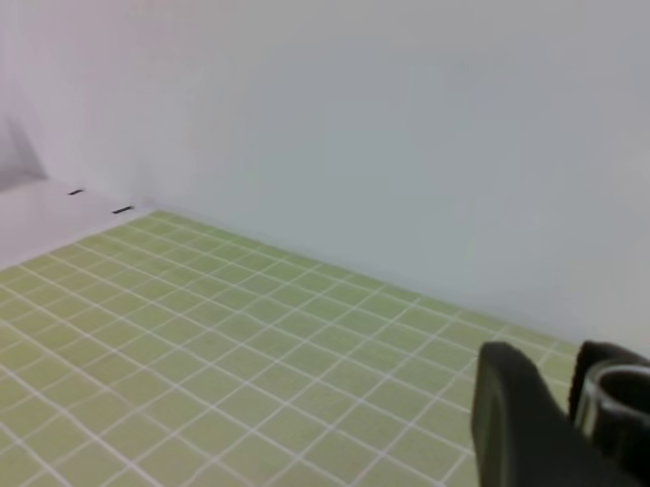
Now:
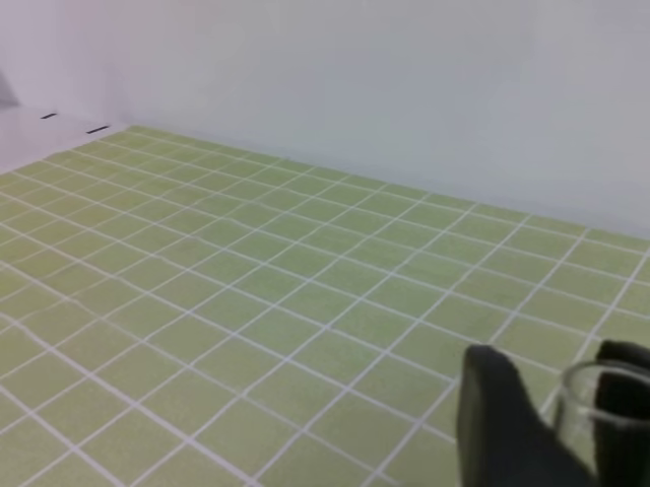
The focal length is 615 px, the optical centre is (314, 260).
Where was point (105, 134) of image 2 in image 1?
[130, 217]
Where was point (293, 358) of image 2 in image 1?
[303, 457]
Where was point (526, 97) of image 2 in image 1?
[504, 227]
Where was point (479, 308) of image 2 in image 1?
[461, 415]
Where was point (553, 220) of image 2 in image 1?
[527, 330]
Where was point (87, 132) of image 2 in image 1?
[113, 212]
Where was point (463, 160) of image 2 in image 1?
[451, 271]
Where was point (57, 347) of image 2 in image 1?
[101, 436]
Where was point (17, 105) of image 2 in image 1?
[45, 178]
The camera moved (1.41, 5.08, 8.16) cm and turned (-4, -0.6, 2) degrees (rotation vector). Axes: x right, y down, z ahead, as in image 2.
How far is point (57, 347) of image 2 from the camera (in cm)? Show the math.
Match in image 1: (101, 436)
Lens distortion: small
With the camera's turn undone = (101, 436) rotated by (4, 0.6, -2) degrees = (117, 397)
Disparity in x = 117 - 57 = 60 px
Pixels from centre = 117 - 314 = -197 px
Depth = (focal length * move right - pixels from centre * move ahead) / disparity = (615 * 1.41 - (-197) * 8.16) / 60 = (867.15 - (-1607.52)) / 60 = 2474.67 / 60 = 41.2 cm
